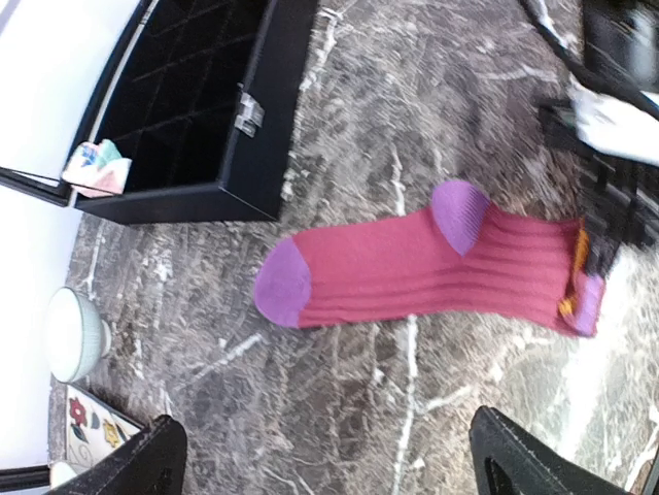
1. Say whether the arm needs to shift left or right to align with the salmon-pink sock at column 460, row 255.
Right.
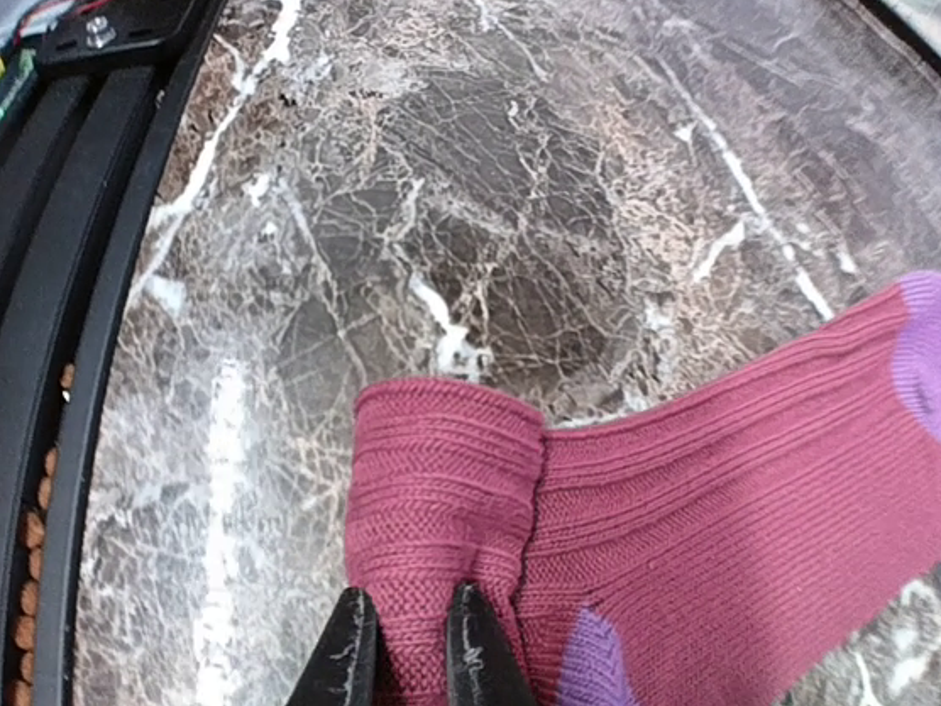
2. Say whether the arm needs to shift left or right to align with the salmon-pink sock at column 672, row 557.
Right.
